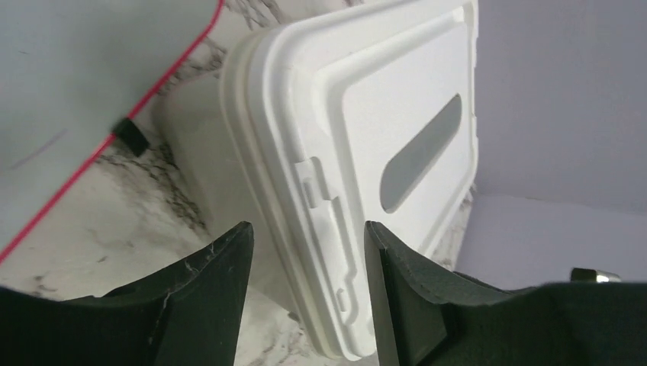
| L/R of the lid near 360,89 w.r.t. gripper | right |
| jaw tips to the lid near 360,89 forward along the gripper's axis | 7.5 cm |
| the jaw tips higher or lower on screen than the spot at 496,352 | higher |
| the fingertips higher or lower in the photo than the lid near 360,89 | lower |
